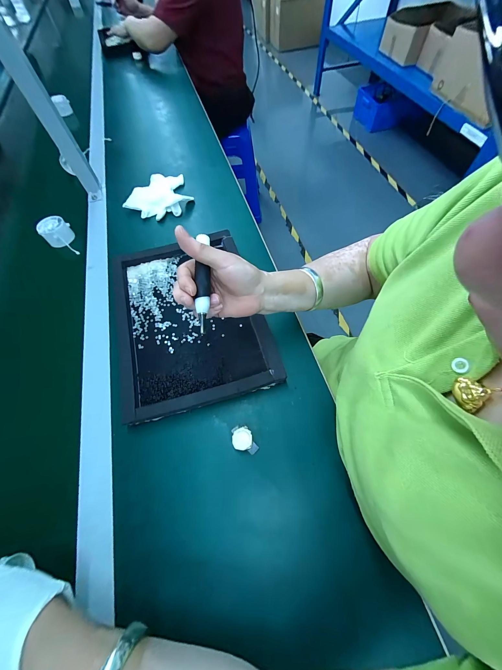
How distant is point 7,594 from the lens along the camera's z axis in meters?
0.213

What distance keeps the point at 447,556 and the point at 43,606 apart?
308mm

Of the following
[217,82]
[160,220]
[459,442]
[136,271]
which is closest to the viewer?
[459,442]

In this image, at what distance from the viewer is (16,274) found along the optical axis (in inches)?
54.13

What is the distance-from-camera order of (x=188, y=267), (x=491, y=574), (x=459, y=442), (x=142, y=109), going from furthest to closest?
(x=142, y=109), (x=188, y=267), (x=459, y=442), (x=491, y=574)

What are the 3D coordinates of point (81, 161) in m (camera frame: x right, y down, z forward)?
(-0.370, -0.377, 0.544)

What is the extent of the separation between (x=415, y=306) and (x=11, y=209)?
1973mm

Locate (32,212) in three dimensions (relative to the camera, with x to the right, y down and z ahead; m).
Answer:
(-1.277, -0.717, 1.460)

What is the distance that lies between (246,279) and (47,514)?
0.558m

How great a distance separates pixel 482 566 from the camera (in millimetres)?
131

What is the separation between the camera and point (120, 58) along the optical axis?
1043mm

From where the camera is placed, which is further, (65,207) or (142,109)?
(65,207)

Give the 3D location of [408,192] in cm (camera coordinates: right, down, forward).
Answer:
(111.1, -99.9, 175.5)

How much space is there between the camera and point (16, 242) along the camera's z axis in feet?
4.636

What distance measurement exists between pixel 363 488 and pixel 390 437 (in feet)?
0.198

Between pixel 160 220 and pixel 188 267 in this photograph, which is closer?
pixel 188 267

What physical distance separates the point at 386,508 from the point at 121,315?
419mm

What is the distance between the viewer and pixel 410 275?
0.237m

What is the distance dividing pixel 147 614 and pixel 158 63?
1542 mm

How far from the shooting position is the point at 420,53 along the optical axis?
5.228ft

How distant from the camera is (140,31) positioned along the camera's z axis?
87.4 cm

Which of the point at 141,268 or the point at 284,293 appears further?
the point at 141,268

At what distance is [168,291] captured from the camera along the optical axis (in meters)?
0.424
